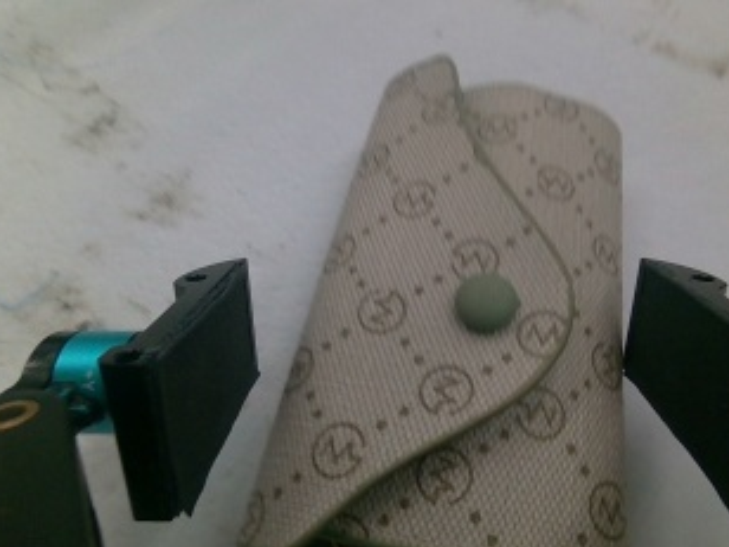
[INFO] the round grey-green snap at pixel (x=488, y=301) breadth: 1.1 centimetres.
